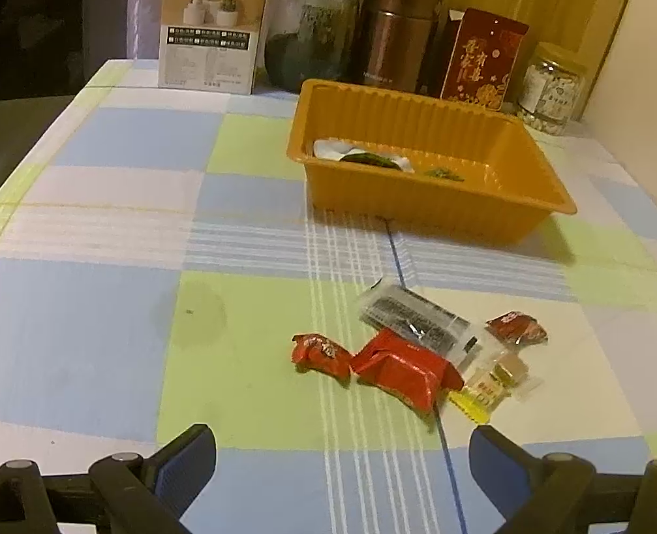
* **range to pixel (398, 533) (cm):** 23.7
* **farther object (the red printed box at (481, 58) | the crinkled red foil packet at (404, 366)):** red printed box
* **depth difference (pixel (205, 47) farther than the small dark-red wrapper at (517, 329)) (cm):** 23.2
